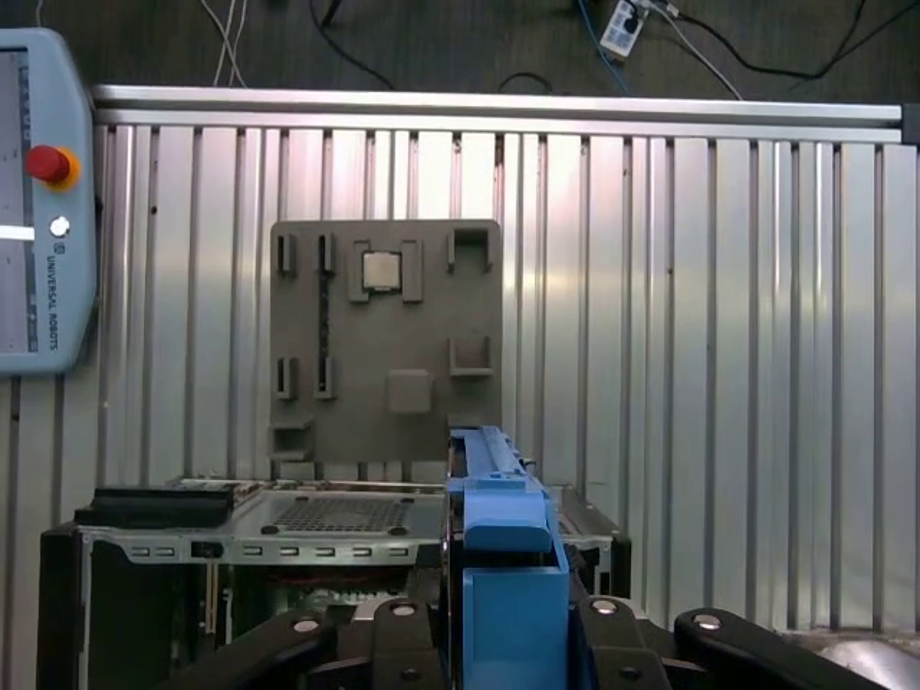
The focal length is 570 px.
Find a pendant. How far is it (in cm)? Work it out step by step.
Location: (74, 245)
Endpoints: (48, 29), (48, 373)
Size in pixels = 373 − 29 = 344 px
Physical size ≈ 29.6 cm
Distance = focal length × physical size / size in pixels = 570 × 29.6 / 344 = 49.0 cm
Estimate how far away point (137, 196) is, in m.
0.523
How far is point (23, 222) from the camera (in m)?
0.485
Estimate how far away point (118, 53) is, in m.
1.383
